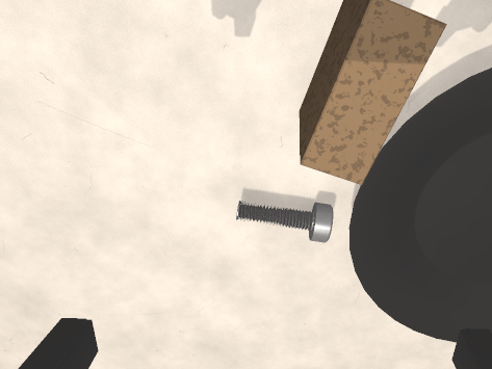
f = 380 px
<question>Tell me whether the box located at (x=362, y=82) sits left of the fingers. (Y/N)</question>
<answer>N</answer>
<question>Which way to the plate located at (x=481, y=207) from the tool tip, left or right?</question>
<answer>right</answer>
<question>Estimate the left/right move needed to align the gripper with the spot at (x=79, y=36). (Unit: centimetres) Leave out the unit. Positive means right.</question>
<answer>-13.5</answer>
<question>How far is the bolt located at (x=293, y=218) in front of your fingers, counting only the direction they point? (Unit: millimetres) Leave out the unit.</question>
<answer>172</answer>
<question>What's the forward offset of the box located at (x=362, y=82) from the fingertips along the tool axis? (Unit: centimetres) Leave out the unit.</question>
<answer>9.5</answer>
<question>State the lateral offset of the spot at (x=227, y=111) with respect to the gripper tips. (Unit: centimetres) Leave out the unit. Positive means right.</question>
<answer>-4.1</answer>
